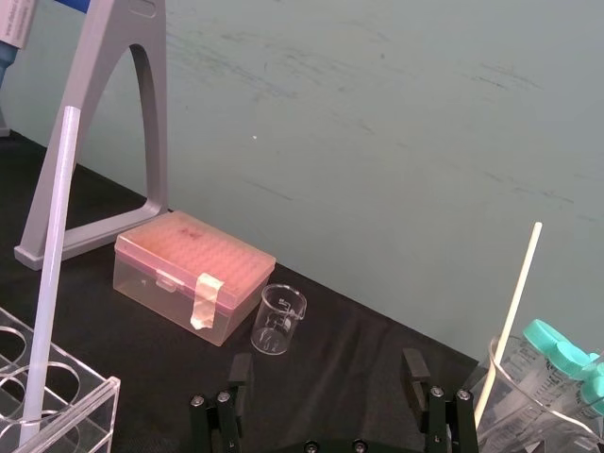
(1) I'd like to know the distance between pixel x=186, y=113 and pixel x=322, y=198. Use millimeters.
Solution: 315 mm
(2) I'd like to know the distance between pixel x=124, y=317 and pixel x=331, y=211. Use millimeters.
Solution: 454 mm
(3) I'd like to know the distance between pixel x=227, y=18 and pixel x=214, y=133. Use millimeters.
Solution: 201 mm
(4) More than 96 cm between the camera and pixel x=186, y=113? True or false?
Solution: False
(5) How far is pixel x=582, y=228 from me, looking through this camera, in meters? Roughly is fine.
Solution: 0.58 m
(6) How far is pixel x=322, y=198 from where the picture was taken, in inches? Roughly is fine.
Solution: 27 in
